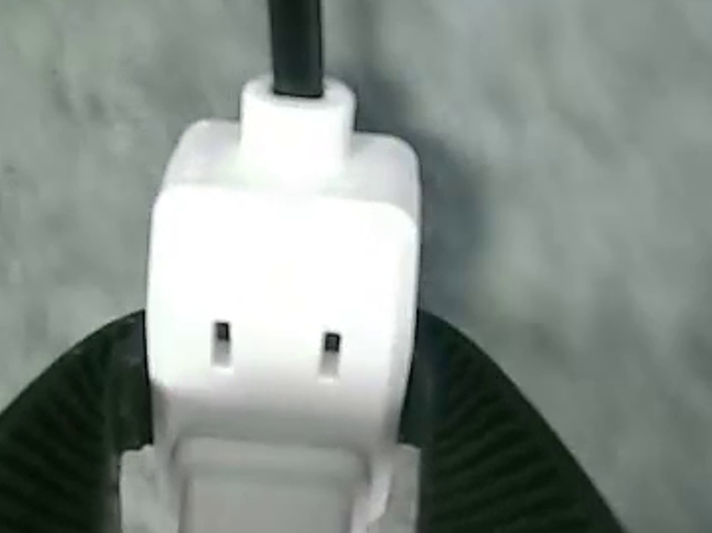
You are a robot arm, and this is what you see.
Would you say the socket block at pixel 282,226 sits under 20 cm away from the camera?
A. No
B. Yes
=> B
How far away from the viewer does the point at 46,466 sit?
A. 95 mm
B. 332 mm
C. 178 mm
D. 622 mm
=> A
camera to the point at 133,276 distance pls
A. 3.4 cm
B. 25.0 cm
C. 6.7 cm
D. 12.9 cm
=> D
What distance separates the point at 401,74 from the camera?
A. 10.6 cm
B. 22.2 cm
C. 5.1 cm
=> A
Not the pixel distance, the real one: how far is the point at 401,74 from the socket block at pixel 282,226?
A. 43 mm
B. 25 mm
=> B
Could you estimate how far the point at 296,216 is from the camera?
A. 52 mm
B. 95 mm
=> B
